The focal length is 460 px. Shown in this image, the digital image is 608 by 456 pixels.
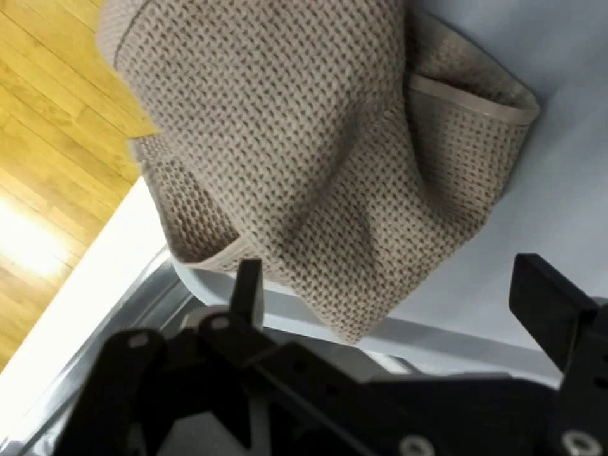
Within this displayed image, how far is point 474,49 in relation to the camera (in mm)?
226

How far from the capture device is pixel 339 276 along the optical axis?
8.89 inches

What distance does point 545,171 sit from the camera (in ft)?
0.842

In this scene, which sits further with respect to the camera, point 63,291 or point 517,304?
point 63,291

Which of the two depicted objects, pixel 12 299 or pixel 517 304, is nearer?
pixel 517 304

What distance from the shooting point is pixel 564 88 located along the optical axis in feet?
0.768

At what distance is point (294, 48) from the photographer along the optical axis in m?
0.192

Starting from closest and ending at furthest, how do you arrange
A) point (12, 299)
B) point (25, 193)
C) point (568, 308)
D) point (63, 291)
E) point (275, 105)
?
point (568, 308)
point (275, 105)
point (63, 291)
point (25, 193)
point (12, 299)

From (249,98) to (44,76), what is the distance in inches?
46.30

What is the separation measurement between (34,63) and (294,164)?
120.1cm

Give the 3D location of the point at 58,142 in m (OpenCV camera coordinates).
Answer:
(-0.654, -0.229, 1.224)

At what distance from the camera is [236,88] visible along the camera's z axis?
7.78 inches

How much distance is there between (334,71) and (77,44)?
112.2 cm

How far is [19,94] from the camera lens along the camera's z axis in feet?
3.843

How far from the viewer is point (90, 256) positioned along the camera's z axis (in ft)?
1.106

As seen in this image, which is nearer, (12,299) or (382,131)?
(382,131)

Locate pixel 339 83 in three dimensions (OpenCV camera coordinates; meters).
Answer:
(0.015, -0.060, 0.191)

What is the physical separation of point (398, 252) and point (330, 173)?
56 millimetres

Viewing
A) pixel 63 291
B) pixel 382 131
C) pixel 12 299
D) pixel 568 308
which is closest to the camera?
pixel 568 308

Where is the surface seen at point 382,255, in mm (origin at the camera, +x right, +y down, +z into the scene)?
(40, 14, 235)

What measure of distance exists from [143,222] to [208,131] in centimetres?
13.5

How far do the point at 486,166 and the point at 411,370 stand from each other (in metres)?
0.182

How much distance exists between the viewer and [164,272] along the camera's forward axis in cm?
33.3
